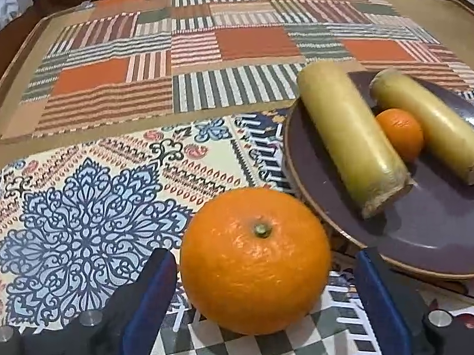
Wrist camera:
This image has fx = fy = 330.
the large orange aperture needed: 0.062 m
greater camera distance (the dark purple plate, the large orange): The dark purple plate
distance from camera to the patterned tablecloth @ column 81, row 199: 0.195 m
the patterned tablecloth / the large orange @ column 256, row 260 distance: 0.145 m
